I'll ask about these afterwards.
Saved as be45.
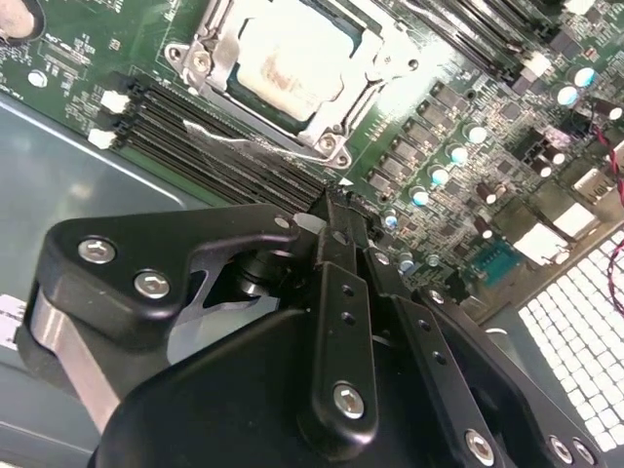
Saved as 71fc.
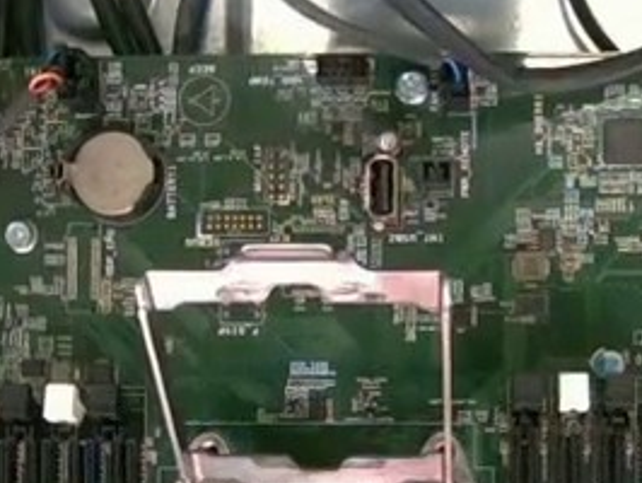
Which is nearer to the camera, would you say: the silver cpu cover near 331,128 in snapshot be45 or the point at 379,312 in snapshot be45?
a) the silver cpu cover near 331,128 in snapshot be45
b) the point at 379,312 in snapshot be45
b
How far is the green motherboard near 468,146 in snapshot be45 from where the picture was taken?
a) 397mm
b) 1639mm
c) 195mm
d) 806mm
c
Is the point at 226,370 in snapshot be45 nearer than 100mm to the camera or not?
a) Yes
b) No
a
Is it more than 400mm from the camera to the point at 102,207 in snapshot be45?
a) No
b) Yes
a
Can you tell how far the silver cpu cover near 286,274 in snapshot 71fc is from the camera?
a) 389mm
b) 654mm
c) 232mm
c
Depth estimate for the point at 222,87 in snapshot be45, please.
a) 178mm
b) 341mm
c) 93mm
a
